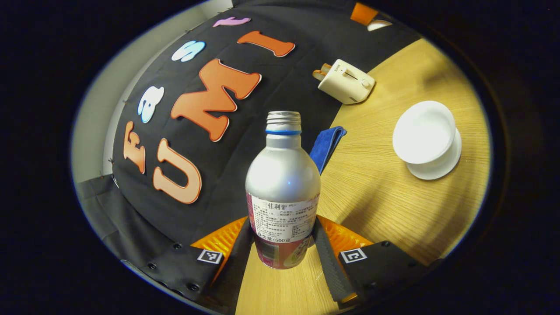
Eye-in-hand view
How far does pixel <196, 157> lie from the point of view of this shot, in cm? about 49.2 centimeters
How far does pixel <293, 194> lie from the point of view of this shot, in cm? about 8.5 centimeters
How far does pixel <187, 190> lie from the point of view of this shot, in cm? about 49.6 centimeters
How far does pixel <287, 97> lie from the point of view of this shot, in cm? about 51.7 centimeters
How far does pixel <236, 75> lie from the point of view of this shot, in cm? about 46.9 centimeters
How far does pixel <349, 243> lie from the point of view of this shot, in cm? about 7.4 centimeters
